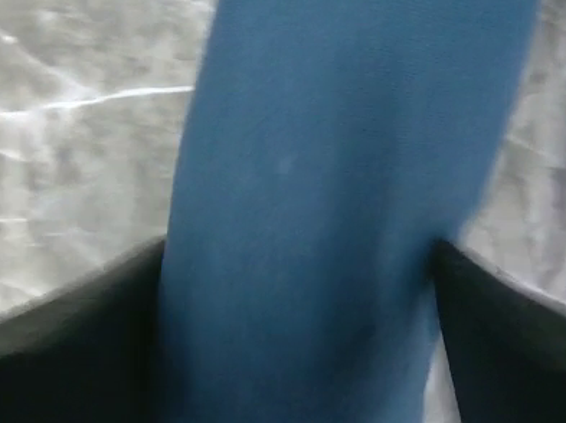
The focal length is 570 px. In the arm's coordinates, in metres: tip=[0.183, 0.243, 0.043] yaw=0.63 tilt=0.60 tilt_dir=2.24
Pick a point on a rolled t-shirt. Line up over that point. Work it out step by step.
Rolled t-shirt: pixel (355, 127)
Where the gripper would land: (302, 251)
Offset right in the picture ~ 0.013 m
Offset up in the picture ~ 0.038 m
Picture right, in the arm's axes = (cos(yaw), sin(yaw)) = (cos(0.63), sin(0.63)) = (0.808, 0.589)
Picture up, in the arm's axes = (-sin(yaw), cos(yaw)) = (-0.589, 0.808)
Move = offset right * picture right + offset up * picture up = 0.013 * (0.808, 0.589) + 0.038 * (-0.589, 0.808) = (-0.012, 0.038) m
New position = tip + move = (0.183, 0.243) + (-0.012, 0.038) = (0.171, 0.281) m
Length of the move = sqrt((-0.012)**2 + 0.038**2) = 0.040 m
Already lined up (within 0.02 m)? 0.040 >= 0.02, so no
